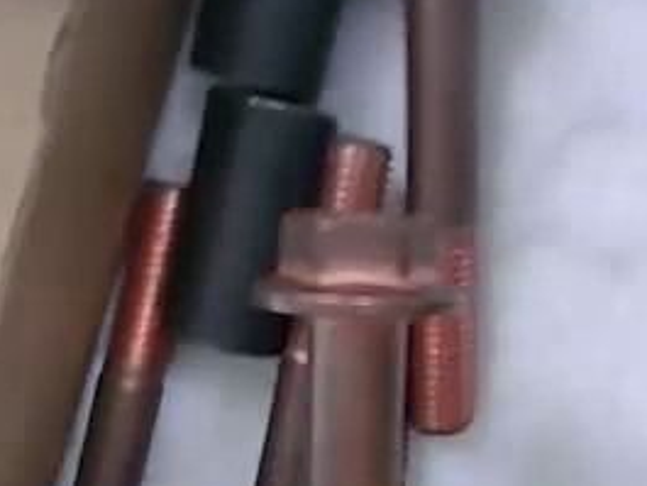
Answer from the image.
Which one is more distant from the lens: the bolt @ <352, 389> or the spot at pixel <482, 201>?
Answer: That would be the spot at pixel <482, 201>.
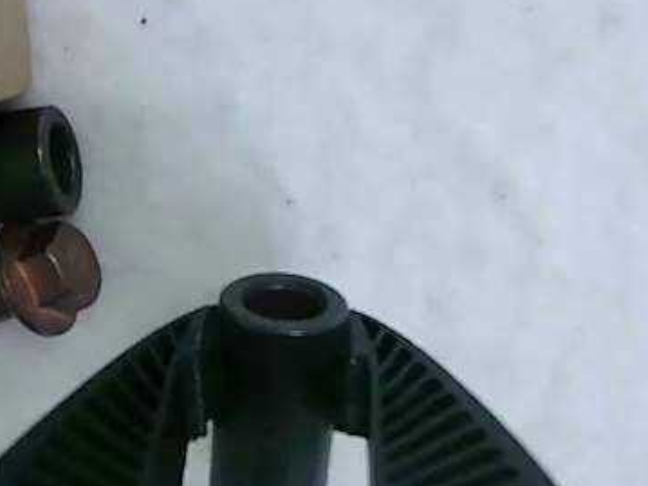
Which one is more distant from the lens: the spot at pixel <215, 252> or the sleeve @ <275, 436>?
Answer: That would be the spot at pixel <215, 252>.
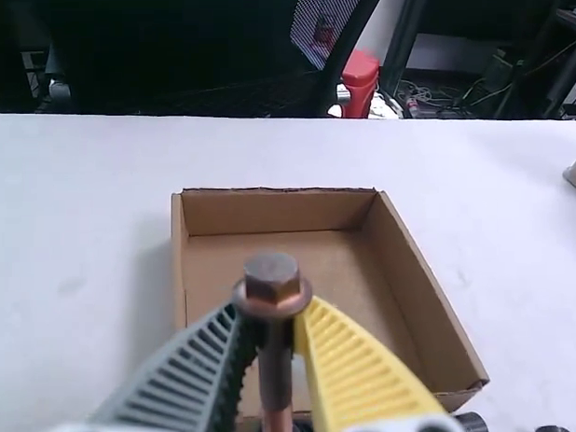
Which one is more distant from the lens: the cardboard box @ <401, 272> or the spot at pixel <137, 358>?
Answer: That would be the cardboard box @ <401, 272>.
